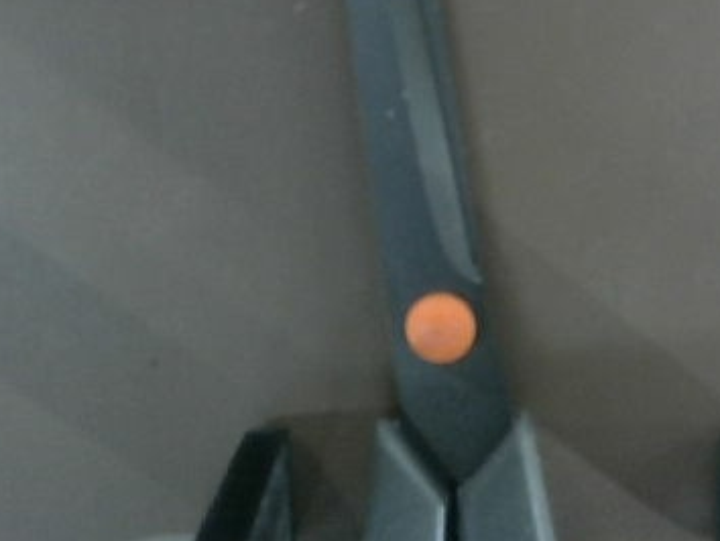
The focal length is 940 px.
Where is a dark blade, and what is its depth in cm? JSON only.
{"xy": [456, 407], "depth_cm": 12.5}
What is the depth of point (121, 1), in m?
0.125
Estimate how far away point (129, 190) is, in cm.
12.8
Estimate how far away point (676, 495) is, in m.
0.130
